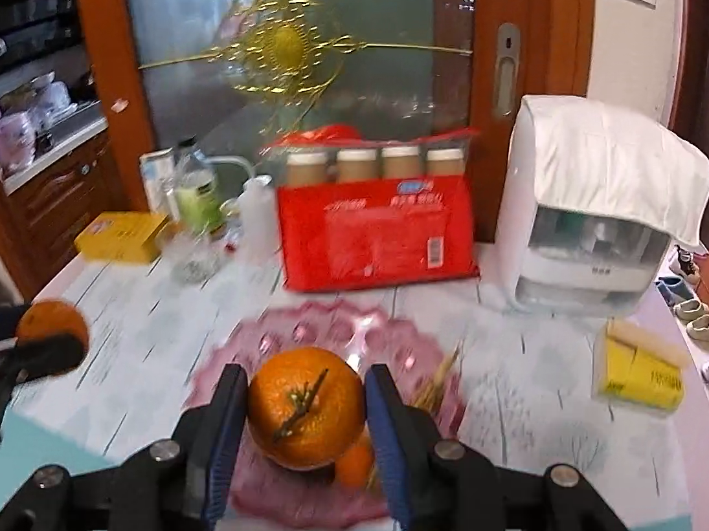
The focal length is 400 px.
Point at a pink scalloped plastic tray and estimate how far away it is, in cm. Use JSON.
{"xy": [366, 338], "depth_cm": 46.2}
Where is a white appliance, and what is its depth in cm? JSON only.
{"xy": [603, 186], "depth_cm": 35.2}
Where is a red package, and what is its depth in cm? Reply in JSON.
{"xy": [377, 233], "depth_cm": 53.7}
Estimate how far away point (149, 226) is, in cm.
70.3
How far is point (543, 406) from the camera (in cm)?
39.6
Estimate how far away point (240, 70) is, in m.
0.63
